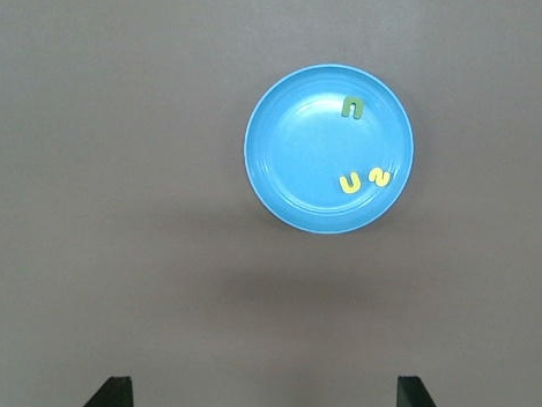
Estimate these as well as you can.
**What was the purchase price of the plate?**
The photo cannot show that.

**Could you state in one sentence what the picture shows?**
The picture shows a blue plate with three small letter-shaped pieces on a plain greyish-brown surface, with two dark gripper tips at the bottom edge.

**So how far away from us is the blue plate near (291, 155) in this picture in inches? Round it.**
21

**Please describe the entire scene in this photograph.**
A round blue plate rests on a plain greyish-brown surface, holding one green and two yellow pieces shaped like letters. Soft shadows fall across the surface around and below the plate. Two dark gripper tips are visible at the bottom edge of the image.

